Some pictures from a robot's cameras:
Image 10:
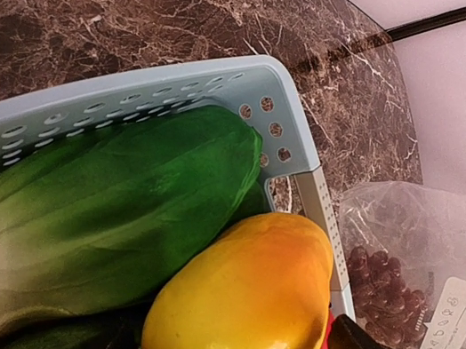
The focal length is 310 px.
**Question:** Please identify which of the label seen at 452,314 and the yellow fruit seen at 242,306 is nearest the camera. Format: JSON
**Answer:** {"answer": "yellow fruit"}

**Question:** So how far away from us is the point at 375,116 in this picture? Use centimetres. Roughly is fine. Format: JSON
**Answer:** {"answer_cm": 48}

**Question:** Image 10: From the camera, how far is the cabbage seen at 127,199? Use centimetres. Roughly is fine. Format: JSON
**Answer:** {"answer_cm": 10}

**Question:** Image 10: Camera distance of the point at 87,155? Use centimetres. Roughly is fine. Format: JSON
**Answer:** {"answer_cm": 10}

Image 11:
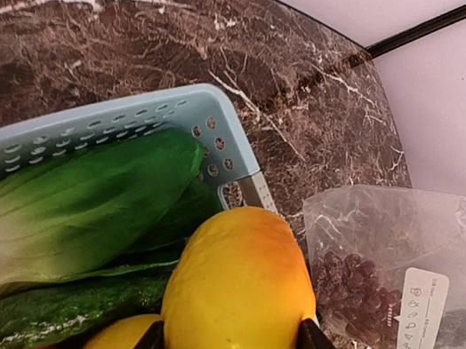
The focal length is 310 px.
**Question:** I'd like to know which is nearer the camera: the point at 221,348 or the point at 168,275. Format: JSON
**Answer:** {"answer": "point at 221,348"}

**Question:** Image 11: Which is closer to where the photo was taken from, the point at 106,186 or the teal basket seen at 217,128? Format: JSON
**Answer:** {"answer": "point at 106,186"}

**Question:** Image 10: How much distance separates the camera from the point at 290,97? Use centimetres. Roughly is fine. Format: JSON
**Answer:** {"answer_cm": 15}

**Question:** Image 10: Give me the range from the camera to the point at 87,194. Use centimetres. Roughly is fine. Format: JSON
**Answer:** {"answer_cm": 9}

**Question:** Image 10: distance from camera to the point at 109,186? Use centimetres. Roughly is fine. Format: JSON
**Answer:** {"answer_cm": 10}

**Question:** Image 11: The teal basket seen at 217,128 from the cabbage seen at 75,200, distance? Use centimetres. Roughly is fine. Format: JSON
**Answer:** {"answer_cm": 10}

